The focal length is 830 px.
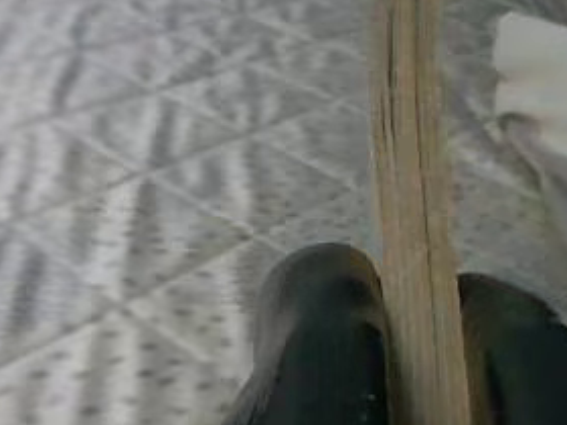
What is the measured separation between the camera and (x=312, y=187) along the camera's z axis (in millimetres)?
561

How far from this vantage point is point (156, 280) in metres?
0.463

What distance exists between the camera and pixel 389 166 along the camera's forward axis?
95mm

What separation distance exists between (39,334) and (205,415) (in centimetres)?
9.8

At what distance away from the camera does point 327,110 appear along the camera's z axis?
2.176 ft

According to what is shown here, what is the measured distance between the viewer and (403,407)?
0.074 meters

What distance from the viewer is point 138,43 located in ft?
2.420

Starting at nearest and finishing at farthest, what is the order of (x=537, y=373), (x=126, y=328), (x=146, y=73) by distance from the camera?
(x=537, y=373), (x=126, y=328), (x=146, y=73)

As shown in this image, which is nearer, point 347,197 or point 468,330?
point 468,330

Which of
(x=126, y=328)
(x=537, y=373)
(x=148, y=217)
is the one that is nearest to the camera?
(x=537, y=373)

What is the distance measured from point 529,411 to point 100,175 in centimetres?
50.8

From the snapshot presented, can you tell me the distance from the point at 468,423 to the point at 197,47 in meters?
0.697

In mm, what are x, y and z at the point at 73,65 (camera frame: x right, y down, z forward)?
(-167, -118, 686)

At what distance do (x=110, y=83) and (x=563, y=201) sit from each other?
36.6 centimetres

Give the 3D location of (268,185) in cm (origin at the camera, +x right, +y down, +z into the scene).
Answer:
(-0.9, -1.8, 55.8)

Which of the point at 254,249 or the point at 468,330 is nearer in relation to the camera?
the point at 468,330

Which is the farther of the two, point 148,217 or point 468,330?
point 148,217

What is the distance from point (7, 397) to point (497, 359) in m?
0.349

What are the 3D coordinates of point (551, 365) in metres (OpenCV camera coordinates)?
(0.023, 0.013, 0.069)

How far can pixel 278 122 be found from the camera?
63.8 centimetres

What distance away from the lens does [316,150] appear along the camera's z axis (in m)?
0.606

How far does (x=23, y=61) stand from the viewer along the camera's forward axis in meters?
0.684
